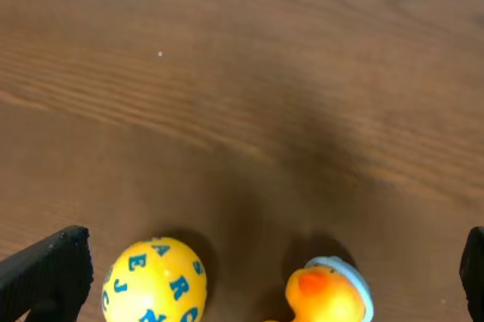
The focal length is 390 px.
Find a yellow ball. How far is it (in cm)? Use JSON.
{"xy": [155, 284], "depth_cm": 23.1}
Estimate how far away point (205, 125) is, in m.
0.37
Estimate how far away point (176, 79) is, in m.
0.40
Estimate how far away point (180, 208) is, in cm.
32.3
